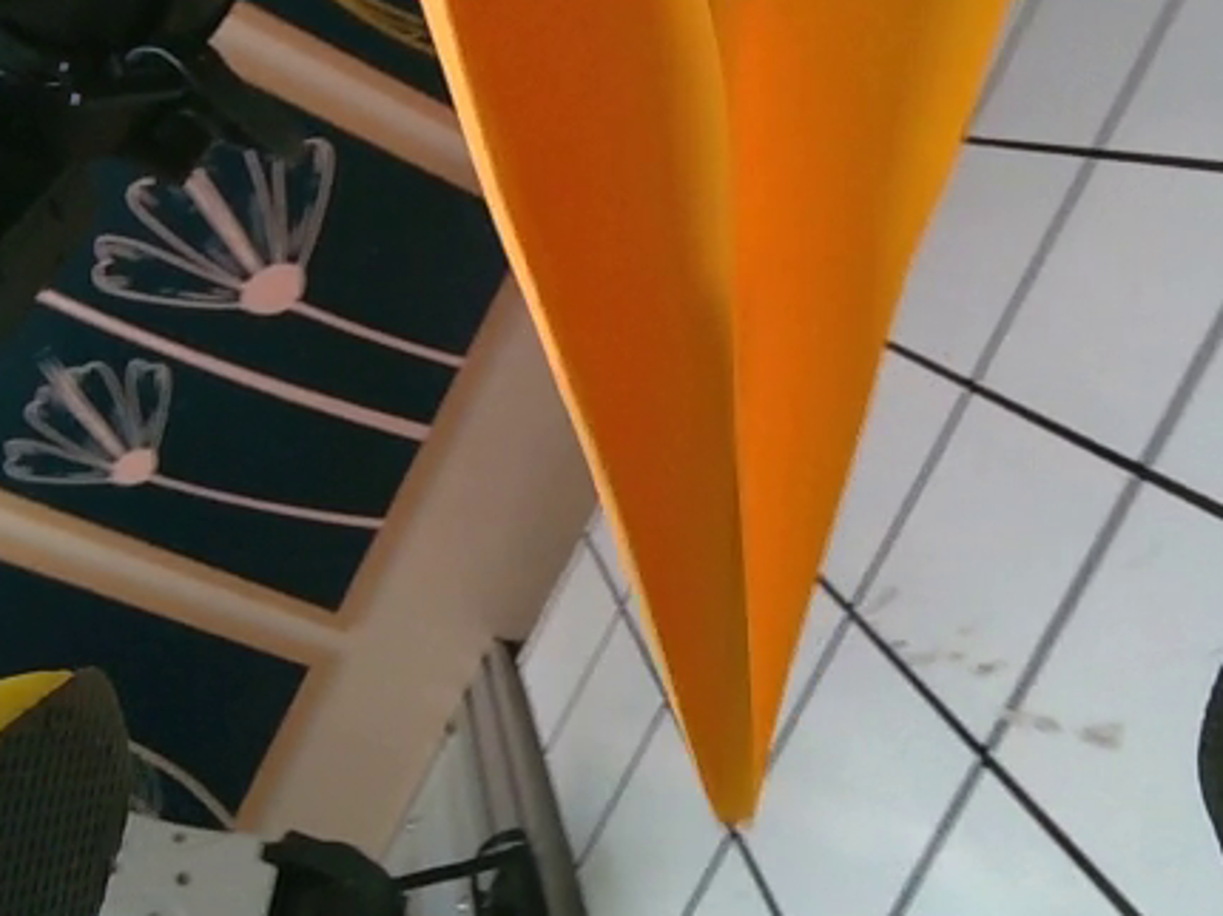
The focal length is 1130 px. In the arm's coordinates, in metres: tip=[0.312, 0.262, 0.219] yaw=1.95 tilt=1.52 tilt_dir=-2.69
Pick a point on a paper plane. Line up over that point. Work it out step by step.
Paper plane: at (641, 240)
Going straight down, the gripper lands at: (694, 738)
Offset right in the image ≈ 0.031 m (measured parallel to the ground, though from here the point appears left of the landing spot)
Offset up in the image ≈ 0.015 m
Image right, in the arm's axes = (cos(yaw), sin(yaw)) = (cos(1.95), sin(1.95)) = (-0.370, 0.929)
Image up, in the arm's axes = (-sin(yaw), cos(yaw)) = (-0.929, -0.370)
Move = offset right × image right + offset up × image up = 0.031 × (-0.370, 0.929) + 0.015 × (-0.929, -0.370) = (-0.025, 0.023) m
Target = tip + move = (0.312, 0.262) + (-0.025, 0.023) = (0.287, 0.285) m
Distance to move = √((-0.025)² + 0.023²) = 0.034 m
Already lined up (within 0.02 m)? 0.034 ≥ 0.02, so no
